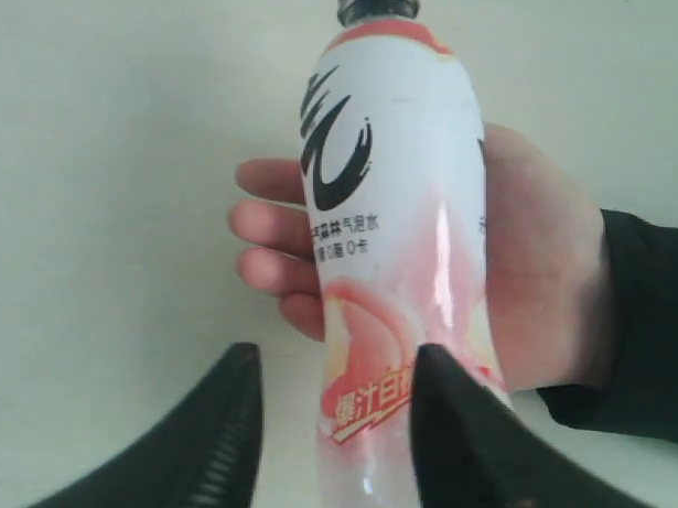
Question: At what distance from the camera does the pink-labelled bottle at (398, 242) appear?
Answer: Around 16 centimetres

Question: At what distance from the camera does the spot at pixel (657, 105) appear?
Answer: Around 31 centimetres

Question: At what distance from the camera does the black sleeve cuff at (636, 332) appear?
Answer: Around 20 centimetres

Question: At what distance from the camera does the spot at pixel (533, 409) appear?
Answer: Around 28 centimetres

Question: At what distance from the camera does the spot at pixel (424, 395) appear?
Answer: Around 11 centimetres

